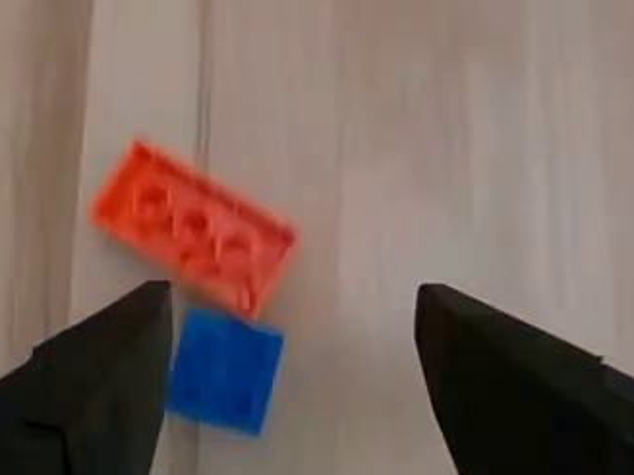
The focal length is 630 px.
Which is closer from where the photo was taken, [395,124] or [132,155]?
[132,155]

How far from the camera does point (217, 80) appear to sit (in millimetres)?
229

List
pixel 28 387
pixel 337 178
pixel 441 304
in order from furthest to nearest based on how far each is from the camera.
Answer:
pixel 337 178, pixel 441 304, pixel 28 387

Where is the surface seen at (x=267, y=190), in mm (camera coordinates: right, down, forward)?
(-18, -17, 224)

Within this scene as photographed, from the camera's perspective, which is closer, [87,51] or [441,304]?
[441,304]

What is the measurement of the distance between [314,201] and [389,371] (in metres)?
0.063

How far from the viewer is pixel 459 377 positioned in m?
0.095

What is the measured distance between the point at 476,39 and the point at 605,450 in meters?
0.199

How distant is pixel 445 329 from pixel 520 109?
158 millimetres

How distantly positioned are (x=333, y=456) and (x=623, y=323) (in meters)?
0.108

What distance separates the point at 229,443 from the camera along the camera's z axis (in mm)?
212

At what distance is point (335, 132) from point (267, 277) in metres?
0.063

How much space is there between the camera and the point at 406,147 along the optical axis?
230mm

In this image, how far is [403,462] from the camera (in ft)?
0.705

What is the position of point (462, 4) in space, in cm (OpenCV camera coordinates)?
(5.5, -8.8, 23.9)

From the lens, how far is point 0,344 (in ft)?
0.693

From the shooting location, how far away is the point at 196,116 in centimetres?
22.7

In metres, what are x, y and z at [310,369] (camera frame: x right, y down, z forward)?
(-0.003, 0.044, 0.217)

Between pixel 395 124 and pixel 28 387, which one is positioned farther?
pixel 395 124

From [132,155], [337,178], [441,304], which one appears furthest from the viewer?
[337,178]

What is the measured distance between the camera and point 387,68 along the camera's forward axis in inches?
9.20

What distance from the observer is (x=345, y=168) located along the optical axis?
0.227m

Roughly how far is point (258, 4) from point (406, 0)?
2.22 inches
